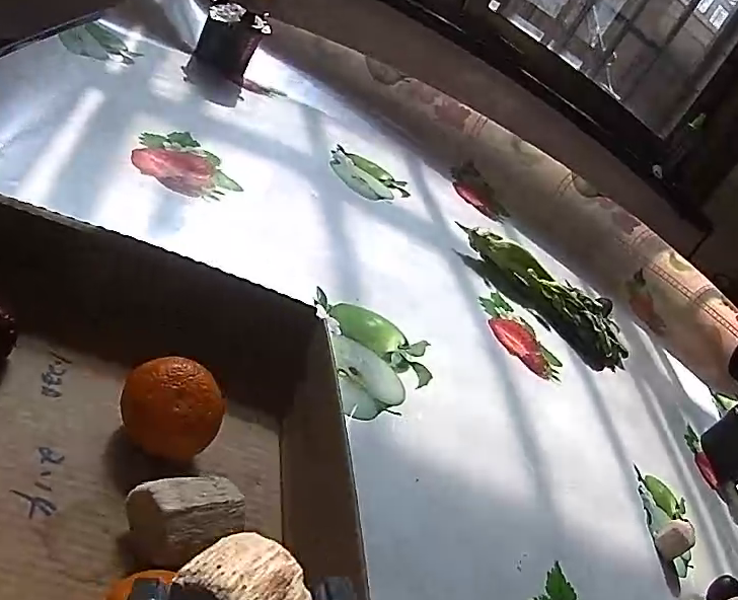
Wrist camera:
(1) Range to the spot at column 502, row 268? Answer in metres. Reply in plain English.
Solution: The spot at column 502, row 268 appears at a camera distance of 0.528 m.
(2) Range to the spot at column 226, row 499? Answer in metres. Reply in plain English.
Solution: The spot at column 226, row 499 appears at a camera distance of 0.177 m.
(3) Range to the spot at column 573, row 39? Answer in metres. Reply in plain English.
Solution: The spot at column 573, row 39 appears at a camera distance of 1.329 m.
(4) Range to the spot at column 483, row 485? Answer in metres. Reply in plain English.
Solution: The spot at column 483, row 485 appears at a camera distance of 0.300 m.
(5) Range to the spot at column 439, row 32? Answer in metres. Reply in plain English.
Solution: The spot at column 439, row 32 appears at a camera distance of 1.206 m.
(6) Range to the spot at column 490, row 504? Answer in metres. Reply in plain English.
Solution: The spot at column 490, row 504 appears at a camera distance of 0.294 m.
